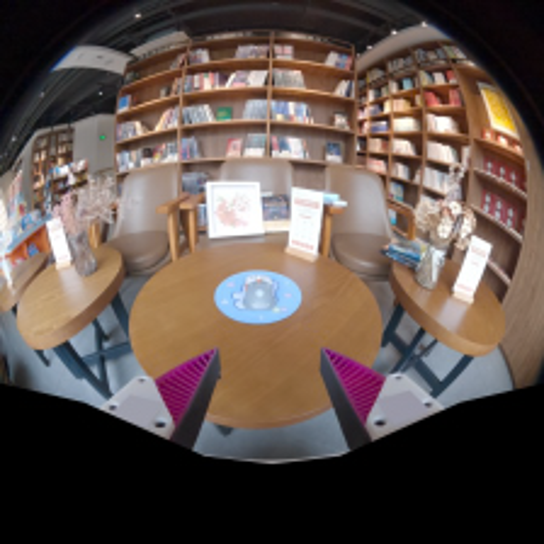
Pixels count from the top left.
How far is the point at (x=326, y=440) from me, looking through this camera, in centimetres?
The z-distance from the camera to the point at (x=326, y=440) is 58 cm.
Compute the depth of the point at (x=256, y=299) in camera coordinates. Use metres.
Measured from the camera, the point at (x=256, y=299) is 0.44 m away.
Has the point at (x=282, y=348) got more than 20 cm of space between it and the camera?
Yep
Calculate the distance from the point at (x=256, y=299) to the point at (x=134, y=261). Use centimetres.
The real-world distance between the point at (x=256, y=299) and the point at (x=134, y=261) is approximately 71 cm.
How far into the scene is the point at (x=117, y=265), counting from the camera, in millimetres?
From where the picture was taken, the point at (x=117, y=265) is about 563 mm away.
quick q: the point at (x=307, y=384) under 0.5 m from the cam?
Yep
